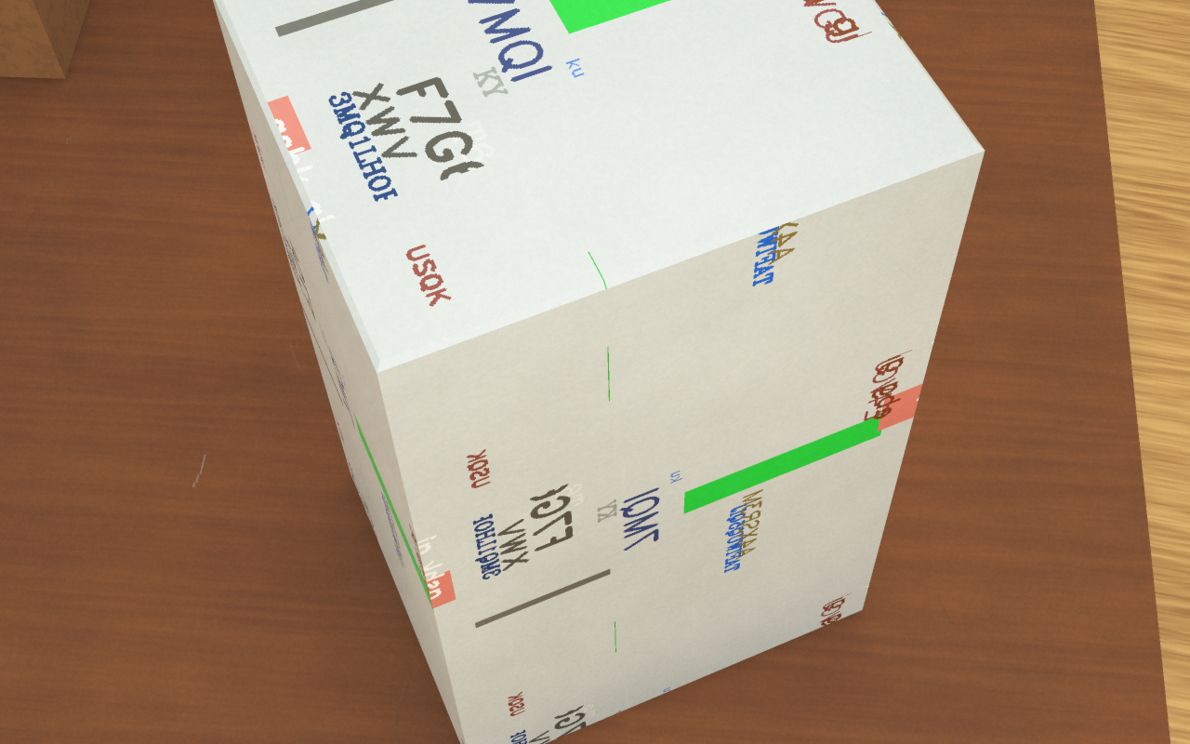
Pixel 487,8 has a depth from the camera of 22 cm.
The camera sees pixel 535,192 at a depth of 20 cm.
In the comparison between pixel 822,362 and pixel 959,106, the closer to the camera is pixel 822,362.
